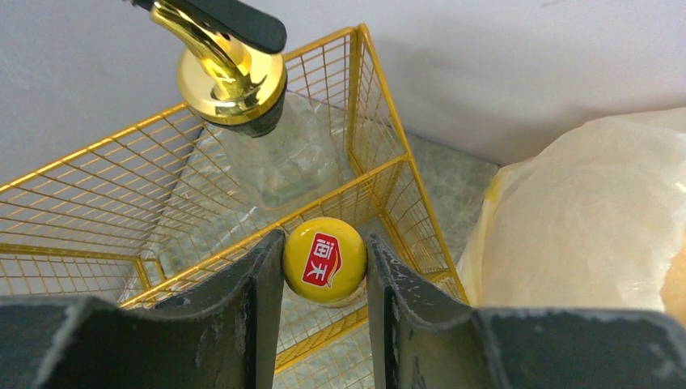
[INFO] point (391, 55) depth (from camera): 328 mm
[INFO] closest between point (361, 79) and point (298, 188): point (298, 188)
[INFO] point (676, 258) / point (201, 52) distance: 196 mm
